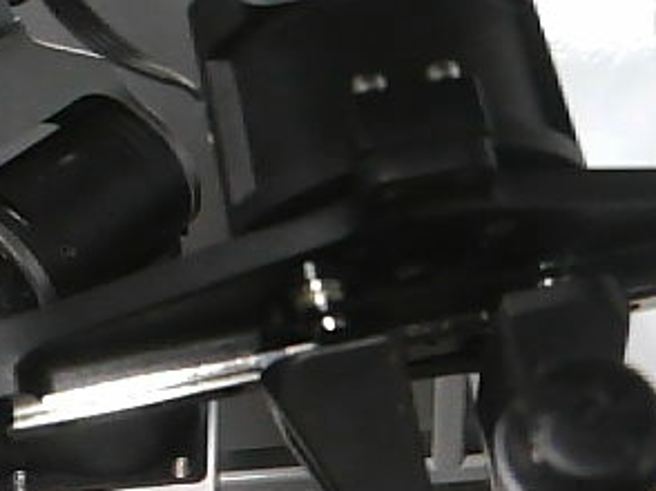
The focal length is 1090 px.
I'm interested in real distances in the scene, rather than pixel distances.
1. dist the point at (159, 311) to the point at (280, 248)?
25 millimetres
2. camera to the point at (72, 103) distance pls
420 millimetres
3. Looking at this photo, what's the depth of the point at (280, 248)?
182 millimetres
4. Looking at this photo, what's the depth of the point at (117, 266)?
414 millimetres
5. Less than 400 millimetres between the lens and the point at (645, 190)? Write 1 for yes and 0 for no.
1
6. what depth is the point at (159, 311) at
190 millimetres
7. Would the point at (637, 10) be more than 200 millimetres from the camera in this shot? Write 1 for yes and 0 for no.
1
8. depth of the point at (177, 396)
200 millimetres
